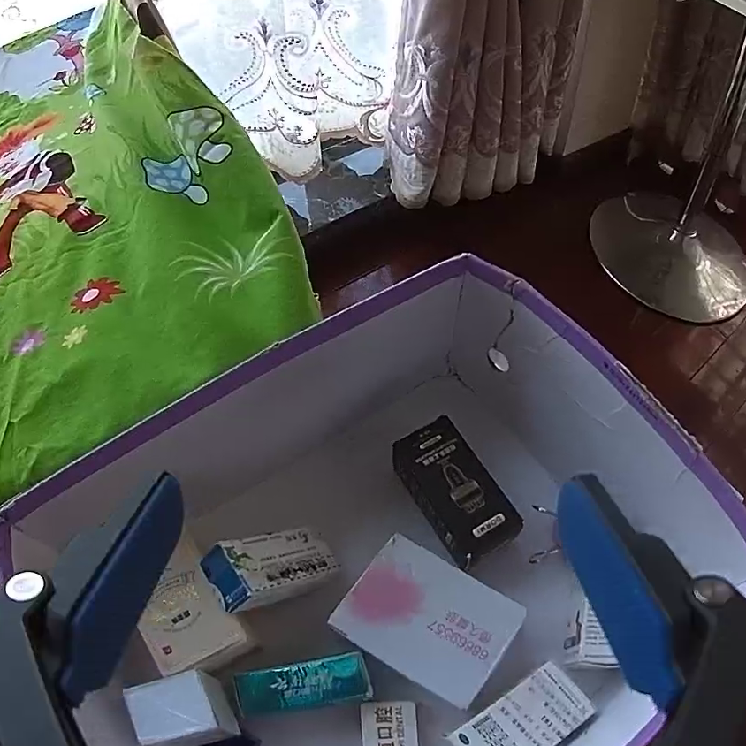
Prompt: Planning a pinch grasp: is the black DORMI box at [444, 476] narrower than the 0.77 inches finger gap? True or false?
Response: false

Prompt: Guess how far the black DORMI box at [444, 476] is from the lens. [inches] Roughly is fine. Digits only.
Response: 12

